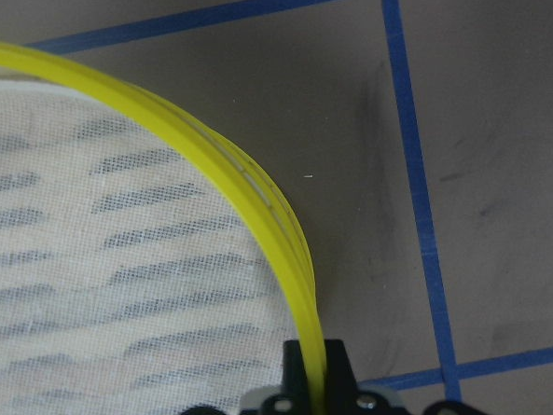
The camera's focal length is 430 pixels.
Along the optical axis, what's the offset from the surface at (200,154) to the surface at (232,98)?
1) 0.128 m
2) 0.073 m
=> 1)
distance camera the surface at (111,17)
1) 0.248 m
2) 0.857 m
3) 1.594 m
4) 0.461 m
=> 1)
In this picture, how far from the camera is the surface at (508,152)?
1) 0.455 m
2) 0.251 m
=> 2)
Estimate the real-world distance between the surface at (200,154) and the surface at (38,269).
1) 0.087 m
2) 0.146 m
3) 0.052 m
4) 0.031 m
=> 1)
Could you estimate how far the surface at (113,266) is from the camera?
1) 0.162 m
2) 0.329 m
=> 1)
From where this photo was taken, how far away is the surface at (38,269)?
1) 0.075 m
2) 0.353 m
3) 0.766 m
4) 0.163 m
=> 4)
